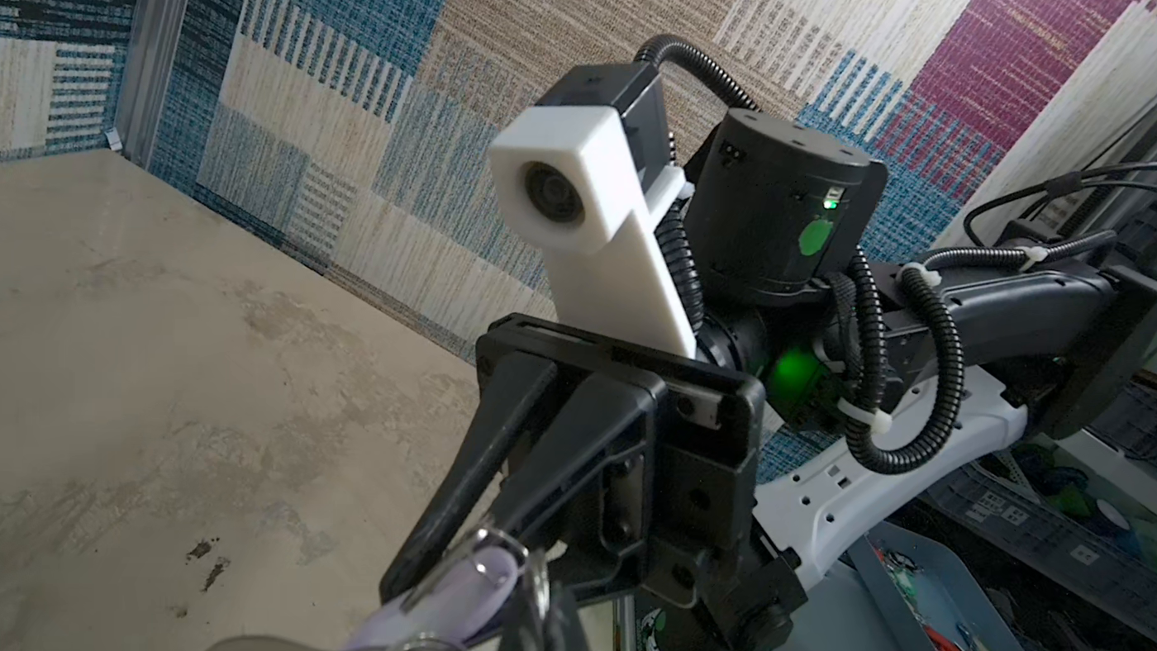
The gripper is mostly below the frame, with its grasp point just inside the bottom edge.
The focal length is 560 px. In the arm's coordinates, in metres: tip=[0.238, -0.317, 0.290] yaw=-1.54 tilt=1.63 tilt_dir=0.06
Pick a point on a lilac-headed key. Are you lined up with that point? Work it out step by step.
Lilac-headed key: pixel (455, 604)
Going straight down, the gripper lands: below the image
Gap right in the image ≈ -0.006 m
Gap up in the image ≈ 0.022 m
Image right, in the arm's axes = (cos(yaw), sin(yaw)) = (cos(-1.54), sin(-1.54)) = (0.031, -1.000)
Image up, in the arm's axes = (-sin(yaw), cos(yaw)) = (1.000, 0.031)
Move = gap right × image right + gap up × image up = -0.006 × (0.031, -1.000) + 0.022 × (1.000, 0.031) = (0.022, 0.007) m
Goal = tip + move = (0.238, -0.317) + (0.022, 0.007) = (0.260, -0.310) m
Distance to move = √(0.022² + 0.007²) = 0.023 m
Lined up (within 0.02 m)? 0.023 ≥ 0.02, so no
